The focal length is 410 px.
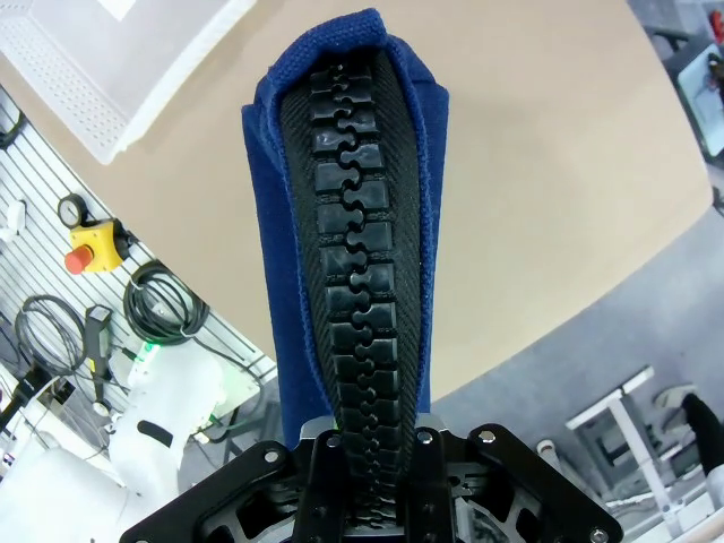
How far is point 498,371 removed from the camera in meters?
1.72

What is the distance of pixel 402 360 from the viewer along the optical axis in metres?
0.08

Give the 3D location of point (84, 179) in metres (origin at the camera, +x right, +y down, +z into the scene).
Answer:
(-0.338, -0.122, 0.409)

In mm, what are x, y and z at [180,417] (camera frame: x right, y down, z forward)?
(-283, 215, 572)

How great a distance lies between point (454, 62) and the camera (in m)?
0.34

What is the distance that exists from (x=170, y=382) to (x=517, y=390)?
62.74 inches

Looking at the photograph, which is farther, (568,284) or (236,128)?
(568,284)

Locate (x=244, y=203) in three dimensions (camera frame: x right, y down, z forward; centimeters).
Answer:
(-12.5, -8.1, 42.0)

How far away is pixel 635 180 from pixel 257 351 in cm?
62.2

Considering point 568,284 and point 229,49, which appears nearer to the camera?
point 229,49

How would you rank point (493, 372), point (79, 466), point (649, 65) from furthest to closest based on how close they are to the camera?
point (493, 372) → point (79, 466) → point (649, 65)

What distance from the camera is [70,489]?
0.38m

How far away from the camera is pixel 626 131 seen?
35.6 centimetres

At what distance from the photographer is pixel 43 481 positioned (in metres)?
0.36

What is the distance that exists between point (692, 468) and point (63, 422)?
11.952 feet

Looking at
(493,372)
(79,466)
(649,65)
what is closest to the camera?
(649,65)

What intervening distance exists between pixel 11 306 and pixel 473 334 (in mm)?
944

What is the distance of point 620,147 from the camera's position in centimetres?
36.5

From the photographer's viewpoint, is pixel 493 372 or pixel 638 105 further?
pixel 493 372

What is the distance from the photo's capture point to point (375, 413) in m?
0.08

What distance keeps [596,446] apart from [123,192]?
2435 millimetres

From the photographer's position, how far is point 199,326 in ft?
2.06
